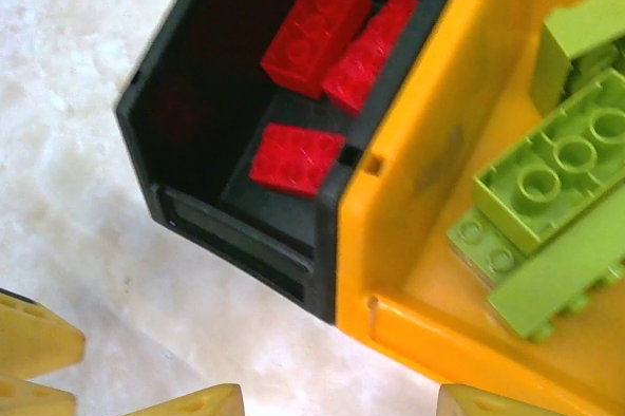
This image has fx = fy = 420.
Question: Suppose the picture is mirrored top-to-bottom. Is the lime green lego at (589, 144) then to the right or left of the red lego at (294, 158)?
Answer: Right.

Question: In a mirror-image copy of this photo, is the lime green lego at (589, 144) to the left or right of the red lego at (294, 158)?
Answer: Left.

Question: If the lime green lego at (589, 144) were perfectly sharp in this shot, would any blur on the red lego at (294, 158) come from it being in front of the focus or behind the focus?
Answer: Behind the focus.

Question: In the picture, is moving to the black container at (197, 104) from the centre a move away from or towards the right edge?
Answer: Away from.

